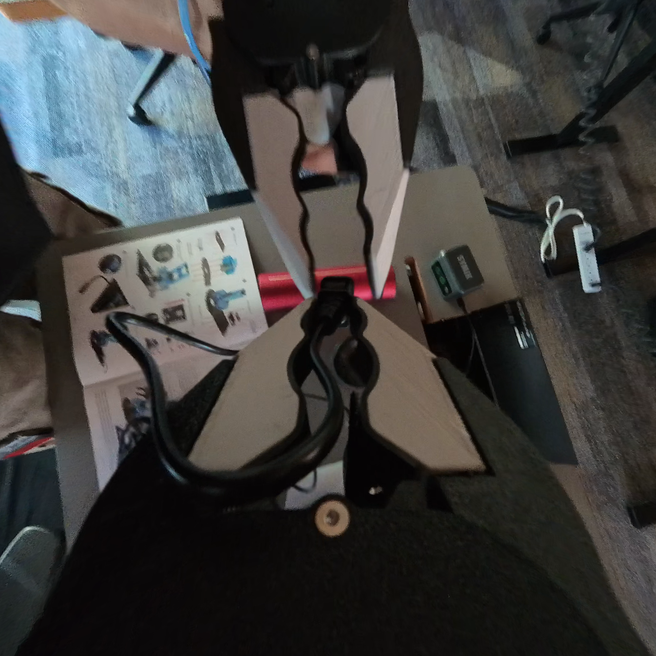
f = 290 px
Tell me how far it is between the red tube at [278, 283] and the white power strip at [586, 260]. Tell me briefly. Close to 131.4 cm.
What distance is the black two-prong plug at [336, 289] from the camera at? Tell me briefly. Approximately 14.1 cm.
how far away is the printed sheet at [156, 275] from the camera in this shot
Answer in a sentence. It's about 47.8 cm away.
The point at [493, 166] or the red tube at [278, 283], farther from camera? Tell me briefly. The point at [493, 166], I'd say.
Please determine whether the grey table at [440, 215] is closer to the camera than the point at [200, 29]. No
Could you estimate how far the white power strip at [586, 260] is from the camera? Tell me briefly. Approximately 113.4 cm.
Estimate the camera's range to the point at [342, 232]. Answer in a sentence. That's 50.7 cm.
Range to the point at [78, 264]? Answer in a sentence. I'd say 47.7 cm.
